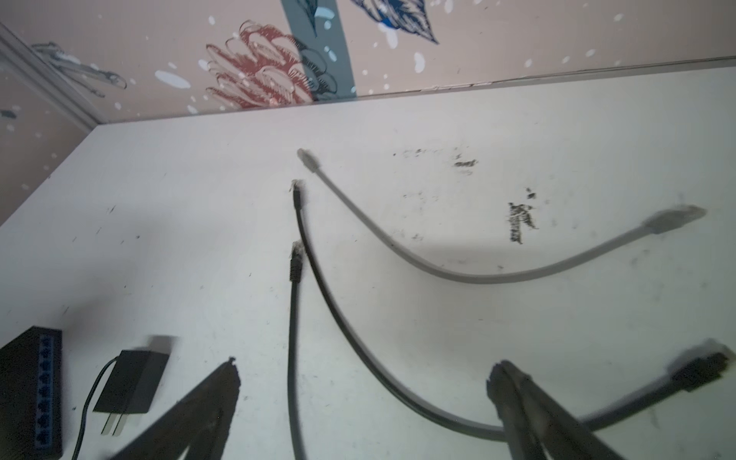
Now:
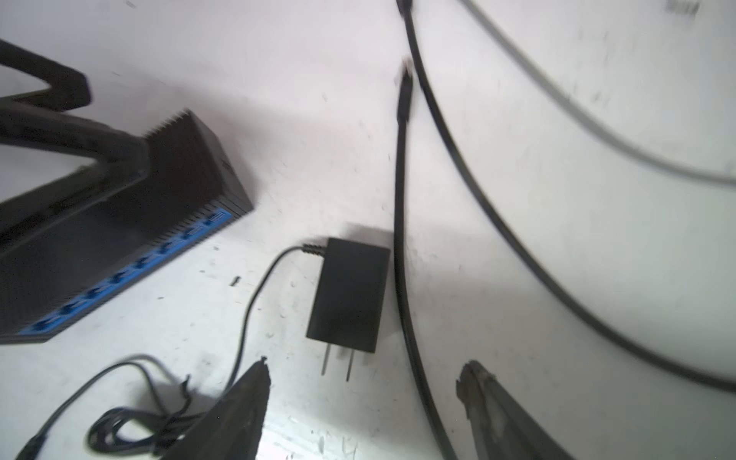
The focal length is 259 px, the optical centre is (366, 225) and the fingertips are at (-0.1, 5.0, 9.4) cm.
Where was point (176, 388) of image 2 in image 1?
out of view
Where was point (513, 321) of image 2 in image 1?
[366, 416]
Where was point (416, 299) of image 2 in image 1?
[304, 412]
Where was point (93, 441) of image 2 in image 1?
out of view
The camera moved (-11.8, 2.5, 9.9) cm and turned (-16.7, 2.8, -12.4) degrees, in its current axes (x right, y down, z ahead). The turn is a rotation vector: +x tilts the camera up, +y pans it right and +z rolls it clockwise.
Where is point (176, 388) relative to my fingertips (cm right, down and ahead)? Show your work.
Match in image 1: out of view, so can't triangulate
Estimated depth ≈ 14.4 cm
Right of the camera ≈ -10.6 cm
Down from the camera ≈ 8.5 cm
Offset = (right, down, depth) - fingertips = (-10.6, 8.5, 14.4) - (-0.1, 5.0, 9.4) = (-10.5, 3.5, 5.0) cm
Between the fingers? no
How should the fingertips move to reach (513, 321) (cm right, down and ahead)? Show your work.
Match in image 1: (366, 416)
Lens distortion: small
Corrected for the turn = (366, 416) rotated by (16.7, -2.8, 12.4) degrees = (326, 314)
Shift in x = 326 - 513 = -187 px
Pixels from centre = 326 - 366 = -40 px
Depth = (focal length × move right - pixels from centre × move ahead) / shift = (259 × (-11.8) - (-40) × 9.9) / (-187) = (-3056.2 - (-396)) / (-187) = -2660.2 / (-187) = 14.2 cm
Right of the camera ≈ 8.1 cm
Down from the camera ≈ 4.9 cm
Offset = (right, down, depth) - fingertips = (8.1, 4.9, 14.2) - (-0.1, 5.0, 9.4) = (8.2, -0.1, 4.8) cm
Between the fingers? no
